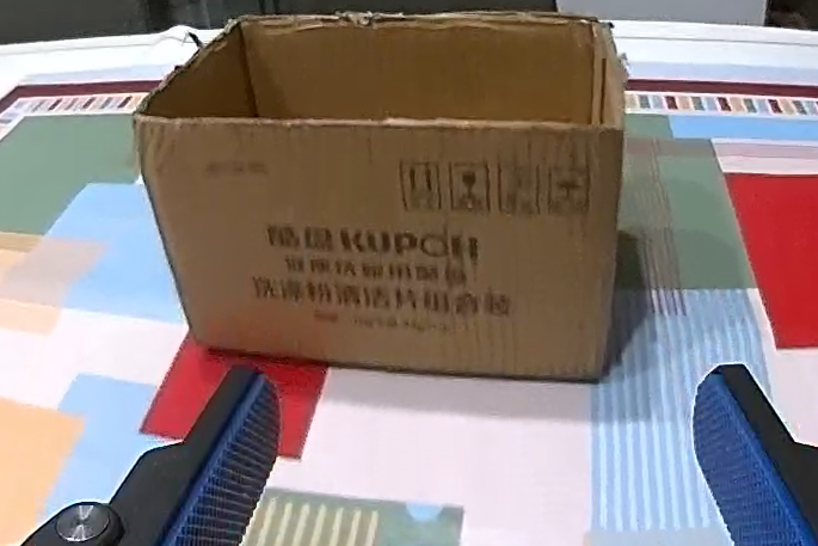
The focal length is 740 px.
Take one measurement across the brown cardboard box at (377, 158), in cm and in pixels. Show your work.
Actual span ≈ 20.3 cm
Edge pixels: (369, 365), (384, 17)
Span in pixels = √((384 − 369)² + (365 − 17)²) = 348 px
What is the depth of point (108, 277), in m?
0.457
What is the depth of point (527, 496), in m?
0.321
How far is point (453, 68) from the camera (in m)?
0.442
